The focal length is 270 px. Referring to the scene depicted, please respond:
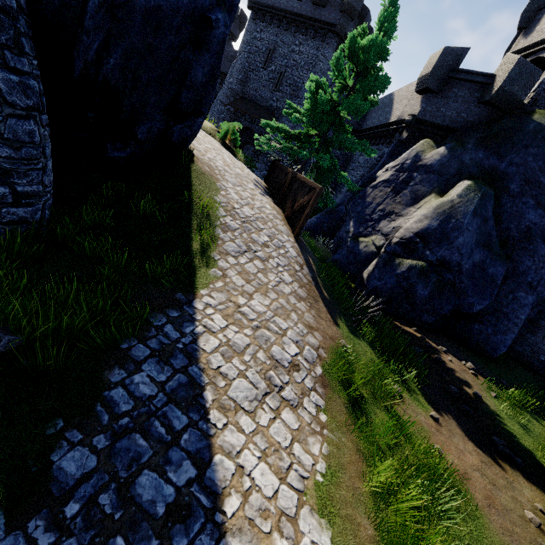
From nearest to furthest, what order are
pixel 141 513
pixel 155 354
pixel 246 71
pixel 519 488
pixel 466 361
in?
pixel 141 513 → pixel 155 354 → pixel 519 488 → pixel 466 361 → pixel 246 71

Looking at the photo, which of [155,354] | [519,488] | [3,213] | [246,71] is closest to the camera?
[155,354]

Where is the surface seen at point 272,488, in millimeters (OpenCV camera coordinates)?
(5, 2596, 3277)

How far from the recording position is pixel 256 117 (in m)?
27.4

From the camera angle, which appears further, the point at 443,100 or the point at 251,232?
the point at 443,100

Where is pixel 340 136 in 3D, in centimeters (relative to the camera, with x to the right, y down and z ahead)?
(316, -633, 1270)

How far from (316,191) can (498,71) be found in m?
12.0

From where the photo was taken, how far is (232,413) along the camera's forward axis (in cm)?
388

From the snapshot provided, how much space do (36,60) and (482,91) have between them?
17.6 metres

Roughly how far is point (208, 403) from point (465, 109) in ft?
58.3

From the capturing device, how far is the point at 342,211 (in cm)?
1634

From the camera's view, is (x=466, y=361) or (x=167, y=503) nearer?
(x=167, y=503)

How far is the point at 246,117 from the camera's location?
29.0 meters

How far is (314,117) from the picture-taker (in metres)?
12.8

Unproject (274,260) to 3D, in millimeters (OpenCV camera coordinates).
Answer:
(61, -353, 7781)

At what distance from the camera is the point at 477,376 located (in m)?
8.63

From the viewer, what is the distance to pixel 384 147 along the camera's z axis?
18.8 meters

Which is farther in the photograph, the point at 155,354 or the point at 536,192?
the point at 536,192

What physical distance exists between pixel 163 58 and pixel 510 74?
15.2 m

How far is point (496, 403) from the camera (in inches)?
295

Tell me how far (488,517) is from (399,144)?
17.0m

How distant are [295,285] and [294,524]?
506 cm

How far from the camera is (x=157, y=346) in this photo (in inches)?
169
